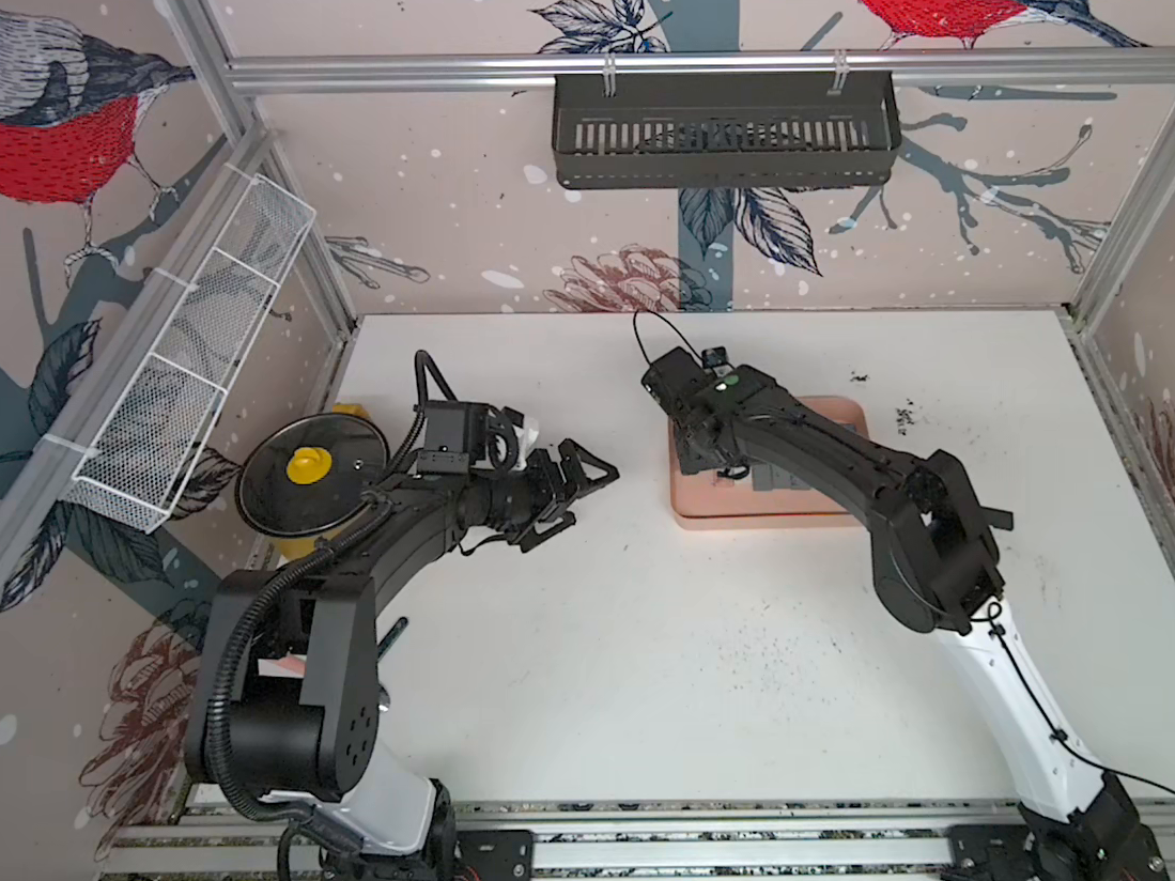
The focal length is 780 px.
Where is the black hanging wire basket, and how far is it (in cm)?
(640, 137), 107.6 cm
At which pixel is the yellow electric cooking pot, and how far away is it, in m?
(304, 478), 0.884 m
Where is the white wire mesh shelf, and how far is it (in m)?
(142, 460), 0.801 m
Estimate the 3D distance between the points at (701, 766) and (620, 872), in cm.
12.6
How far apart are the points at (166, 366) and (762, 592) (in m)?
0.683
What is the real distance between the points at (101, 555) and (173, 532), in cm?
10.1
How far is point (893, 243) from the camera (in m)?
1.186
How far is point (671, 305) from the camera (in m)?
1.257
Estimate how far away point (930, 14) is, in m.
0.926
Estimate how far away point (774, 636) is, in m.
0.902
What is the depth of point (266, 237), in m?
1.086
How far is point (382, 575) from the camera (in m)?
0.551
